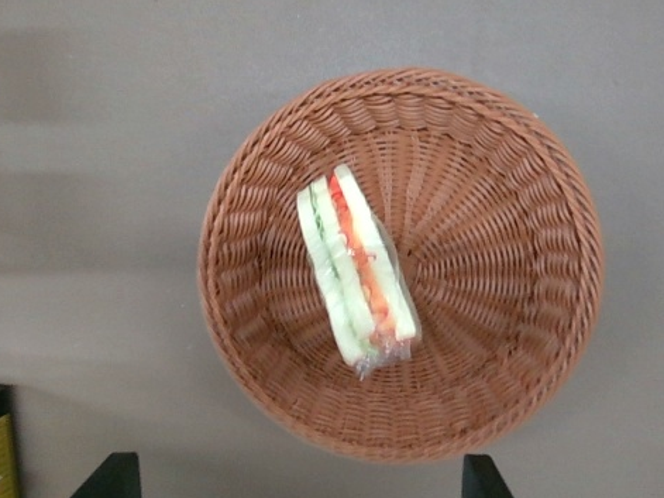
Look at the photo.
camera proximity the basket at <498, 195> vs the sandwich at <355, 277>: The sandwich.
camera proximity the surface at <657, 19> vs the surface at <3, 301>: The surface at <657, 19>.
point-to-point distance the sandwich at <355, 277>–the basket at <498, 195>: 0.144 metres.
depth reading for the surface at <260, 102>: 0.438 metres.
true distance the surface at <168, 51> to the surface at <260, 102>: 0.081 metres.
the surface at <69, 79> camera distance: 0.451 metres.
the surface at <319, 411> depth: 0.436 metres.
